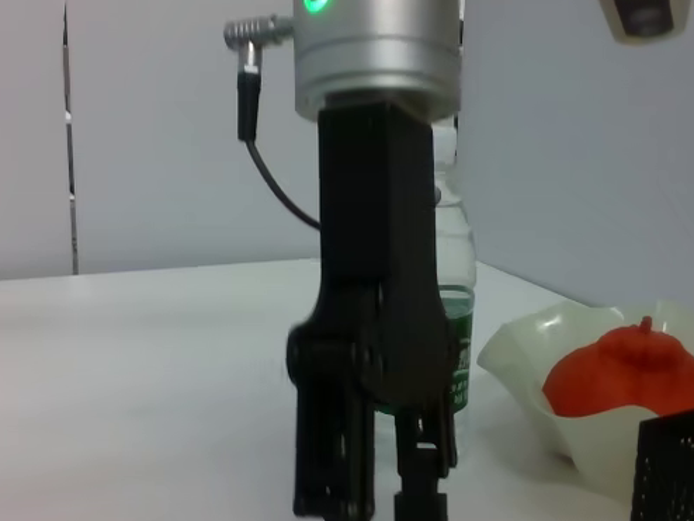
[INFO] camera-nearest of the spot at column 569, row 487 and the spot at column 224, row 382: the spot at column 569, row 487
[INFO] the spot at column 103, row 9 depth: 80.1 cm
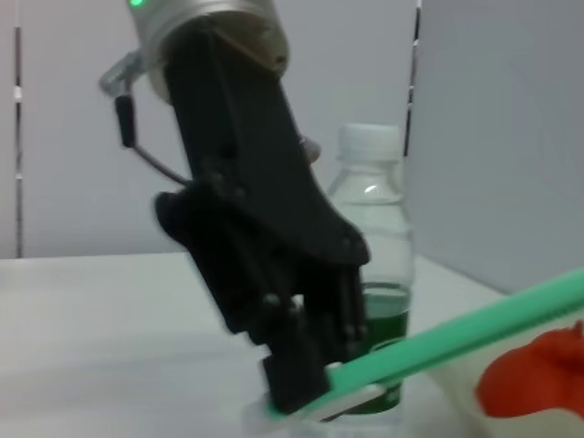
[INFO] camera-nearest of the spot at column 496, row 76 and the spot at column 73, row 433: the spot at column 73, row 433
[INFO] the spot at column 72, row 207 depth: 86.6 cm
